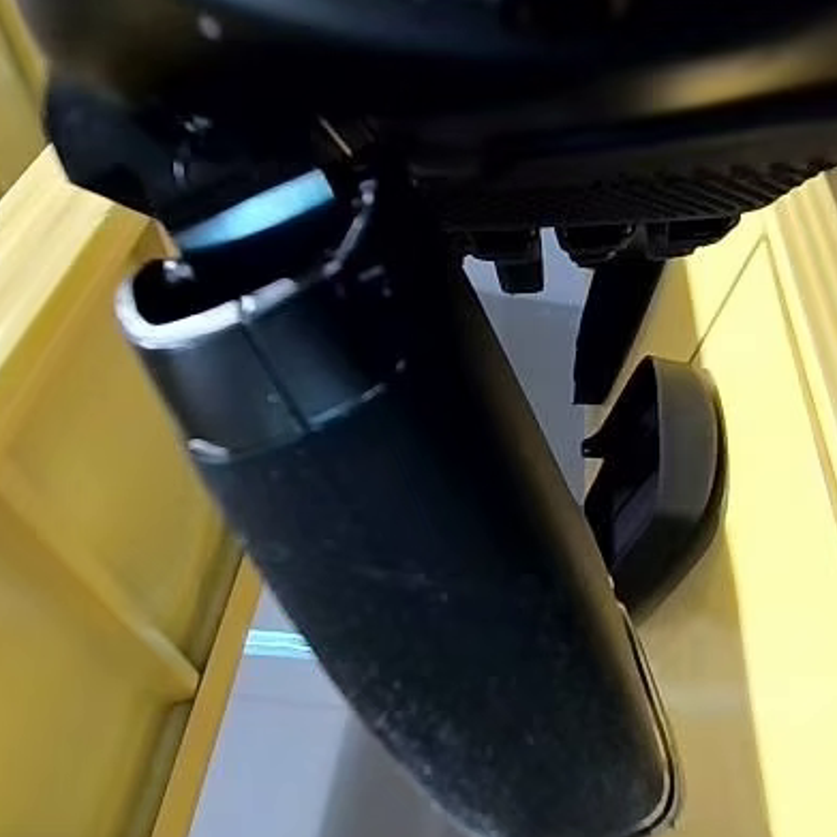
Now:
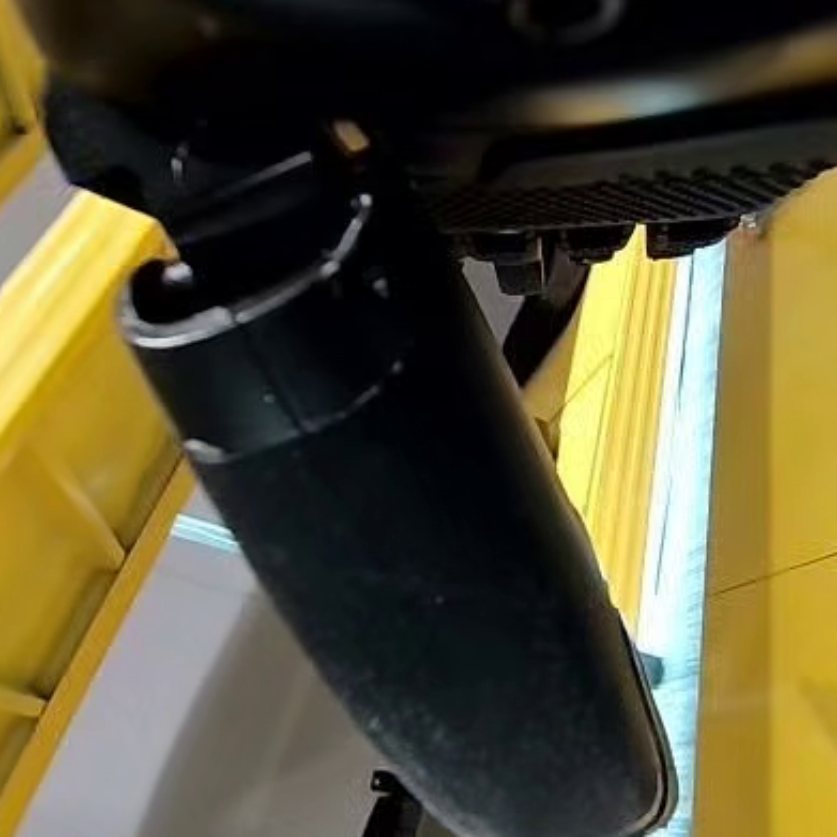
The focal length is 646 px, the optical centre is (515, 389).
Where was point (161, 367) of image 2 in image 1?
on the gripper
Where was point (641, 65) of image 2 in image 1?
on the gripper
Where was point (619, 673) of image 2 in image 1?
on the gripper
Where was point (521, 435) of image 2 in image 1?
on the gripper
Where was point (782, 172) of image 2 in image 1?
on the gripper
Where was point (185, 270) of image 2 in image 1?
on the gripper
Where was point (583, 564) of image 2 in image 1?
on the gripper
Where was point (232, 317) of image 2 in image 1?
on the gripper
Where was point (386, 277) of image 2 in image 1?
on the gripper
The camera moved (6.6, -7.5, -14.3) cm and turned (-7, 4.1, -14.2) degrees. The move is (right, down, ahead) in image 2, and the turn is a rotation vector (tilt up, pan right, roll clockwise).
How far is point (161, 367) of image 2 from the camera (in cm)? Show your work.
Same point in image 1: it moves with the camera, so can't triangulate
Estimated depth ≈ 5.7 cm
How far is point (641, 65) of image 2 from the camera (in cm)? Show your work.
Same point in image 1: it moves with the camera, so can't triangulate
Estimated depth ≈ 5.3 cm
